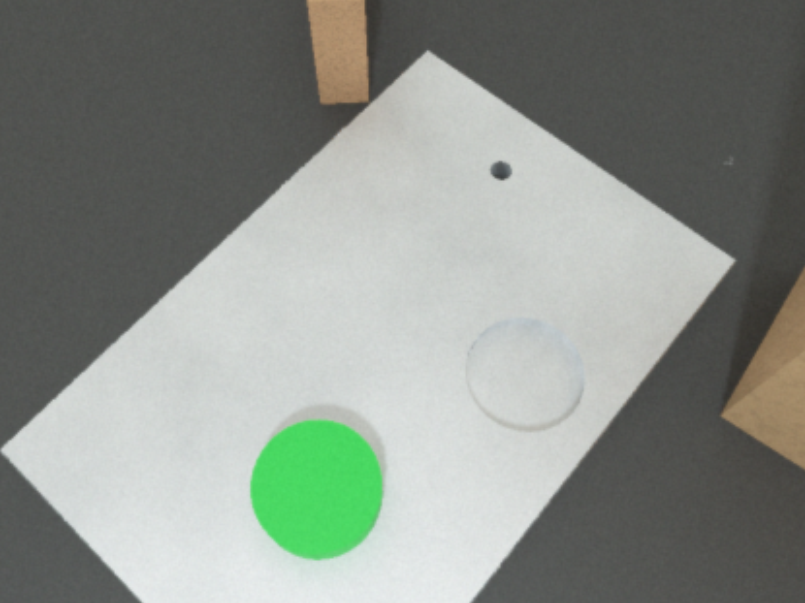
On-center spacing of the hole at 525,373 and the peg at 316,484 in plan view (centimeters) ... 6.8
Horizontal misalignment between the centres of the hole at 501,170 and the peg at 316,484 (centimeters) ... 11.8
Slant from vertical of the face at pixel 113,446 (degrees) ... 90
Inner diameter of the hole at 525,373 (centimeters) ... 3.5
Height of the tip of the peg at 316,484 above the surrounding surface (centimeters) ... 1.3
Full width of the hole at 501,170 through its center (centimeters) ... 0.7
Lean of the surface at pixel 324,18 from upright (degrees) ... 0
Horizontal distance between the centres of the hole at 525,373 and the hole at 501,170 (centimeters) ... 6.9
